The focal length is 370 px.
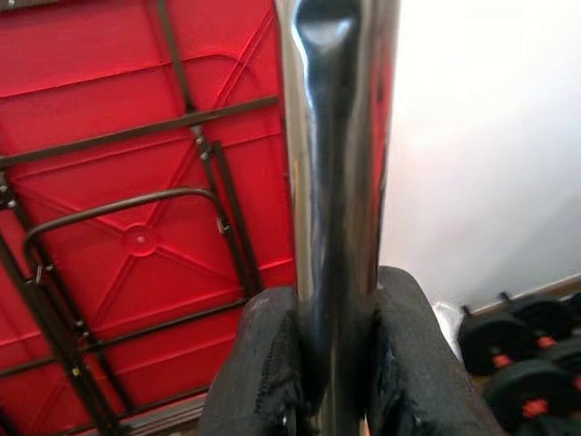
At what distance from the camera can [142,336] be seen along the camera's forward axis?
0.819m

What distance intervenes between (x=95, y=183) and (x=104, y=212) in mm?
60

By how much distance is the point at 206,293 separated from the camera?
31.93 inches

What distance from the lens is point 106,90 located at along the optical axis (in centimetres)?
63.0

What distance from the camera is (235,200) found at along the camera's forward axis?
71.9 centimetres

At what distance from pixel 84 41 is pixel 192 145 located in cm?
23.4

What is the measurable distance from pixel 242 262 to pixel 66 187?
0.355m

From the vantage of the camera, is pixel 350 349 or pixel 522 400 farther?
pixel 522 400

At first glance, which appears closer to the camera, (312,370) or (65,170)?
(312,370)

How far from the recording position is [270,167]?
74.1cm

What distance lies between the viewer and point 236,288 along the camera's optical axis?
81.8 cm

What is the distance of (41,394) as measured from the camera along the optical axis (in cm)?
82.5

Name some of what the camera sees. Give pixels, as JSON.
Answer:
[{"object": "pole", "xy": [338, 182]}]

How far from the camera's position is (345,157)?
7.5 centimetres

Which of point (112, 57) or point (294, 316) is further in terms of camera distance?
point (112, 57)

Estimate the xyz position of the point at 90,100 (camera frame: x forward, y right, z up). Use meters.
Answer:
(0.630, -0.343, 0.189)

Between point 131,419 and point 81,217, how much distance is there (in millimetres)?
533

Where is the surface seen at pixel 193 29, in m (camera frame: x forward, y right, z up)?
(0.624, -0.164, 0.307)
